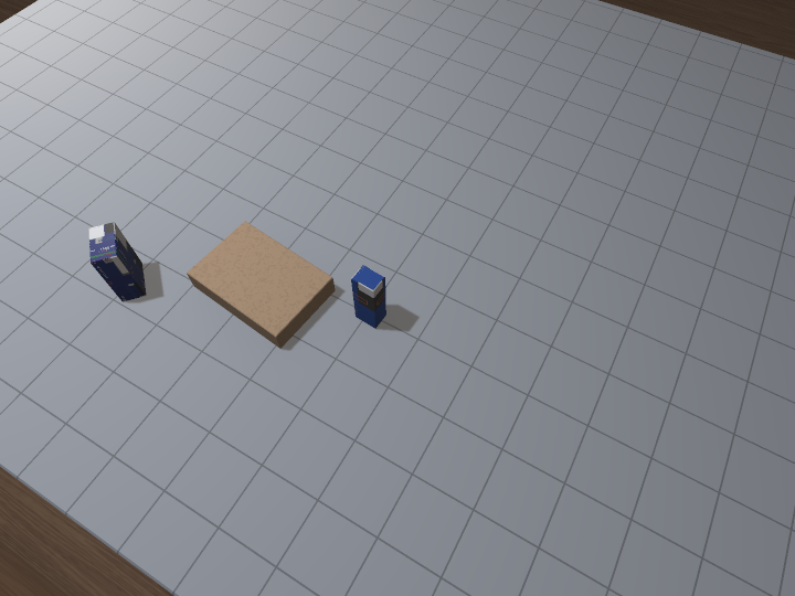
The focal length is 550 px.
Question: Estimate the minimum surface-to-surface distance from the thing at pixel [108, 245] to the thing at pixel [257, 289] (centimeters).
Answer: 4.8

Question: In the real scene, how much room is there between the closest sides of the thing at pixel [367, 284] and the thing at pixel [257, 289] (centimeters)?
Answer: 3.6

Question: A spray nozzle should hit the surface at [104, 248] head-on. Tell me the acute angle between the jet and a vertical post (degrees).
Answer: 0

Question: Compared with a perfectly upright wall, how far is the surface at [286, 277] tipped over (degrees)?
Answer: 90

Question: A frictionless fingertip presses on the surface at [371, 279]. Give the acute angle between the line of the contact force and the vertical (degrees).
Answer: 0

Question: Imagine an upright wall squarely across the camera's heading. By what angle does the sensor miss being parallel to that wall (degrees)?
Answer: 59

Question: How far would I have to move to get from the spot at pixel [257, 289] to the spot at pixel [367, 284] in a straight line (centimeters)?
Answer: 12.1

